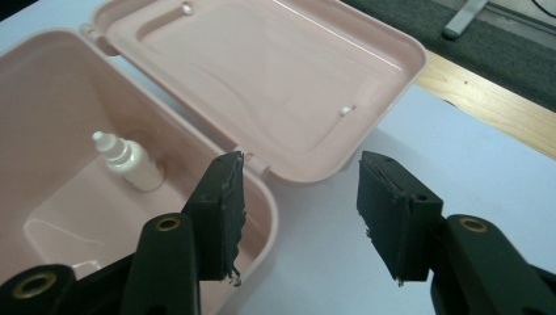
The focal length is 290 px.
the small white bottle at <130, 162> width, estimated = 3 centimeters
